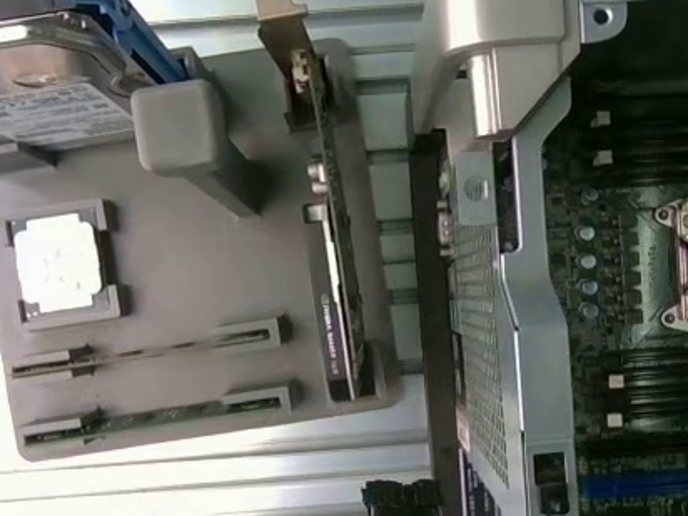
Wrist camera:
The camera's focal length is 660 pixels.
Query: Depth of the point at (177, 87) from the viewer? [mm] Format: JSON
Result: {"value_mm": 232}
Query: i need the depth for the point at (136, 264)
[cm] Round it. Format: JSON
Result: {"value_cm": 37}
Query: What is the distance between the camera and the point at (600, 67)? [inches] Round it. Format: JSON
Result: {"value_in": 12}
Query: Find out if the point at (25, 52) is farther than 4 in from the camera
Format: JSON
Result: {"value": true}
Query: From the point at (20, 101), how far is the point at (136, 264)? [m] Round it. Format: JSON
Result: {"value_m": 0.11}
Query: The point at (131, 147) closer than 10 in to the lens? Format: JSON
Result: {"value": false}
